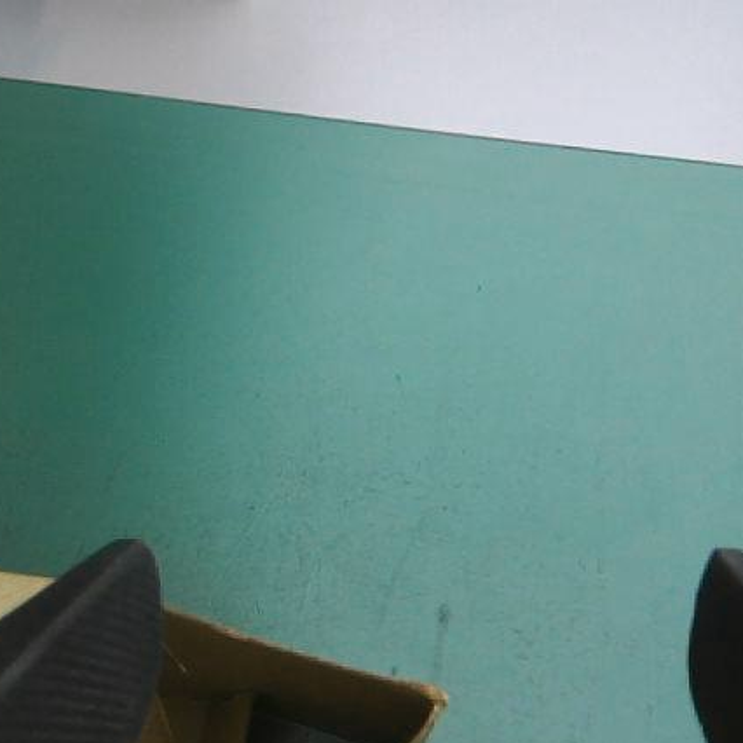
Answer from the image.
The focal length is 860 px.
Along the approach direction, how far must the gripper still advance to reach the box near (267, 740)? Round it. 22cm
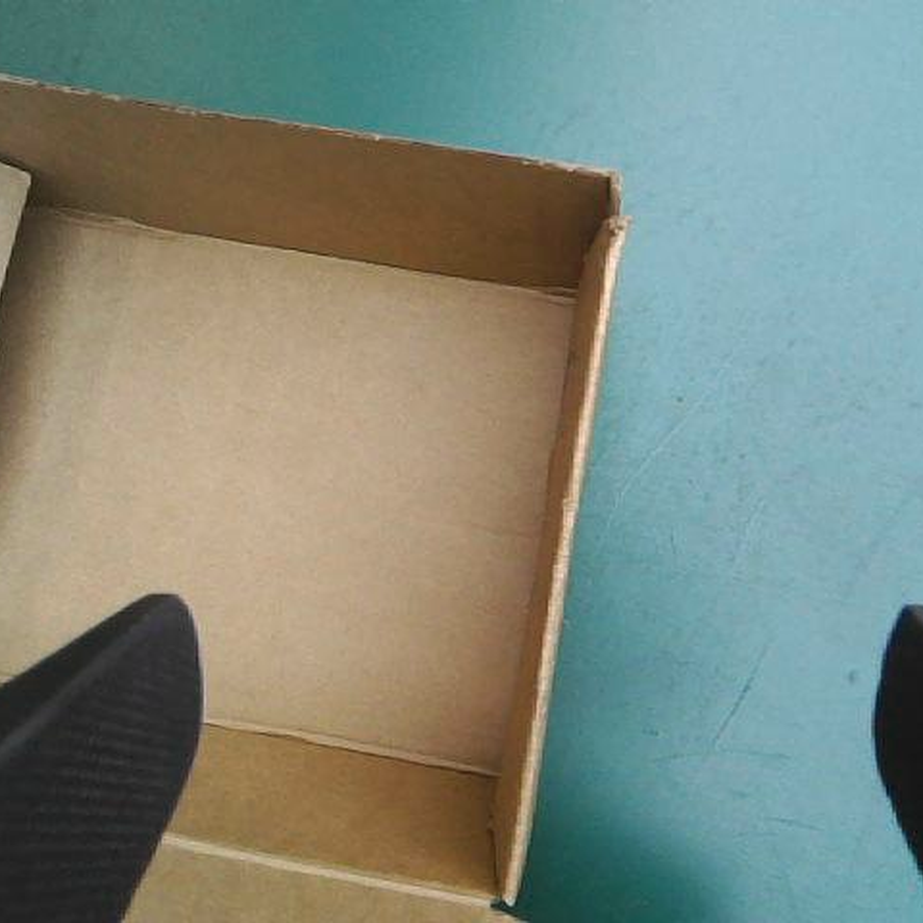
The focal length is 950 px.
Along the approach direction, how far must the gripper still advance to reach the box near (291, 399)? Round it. 23cm
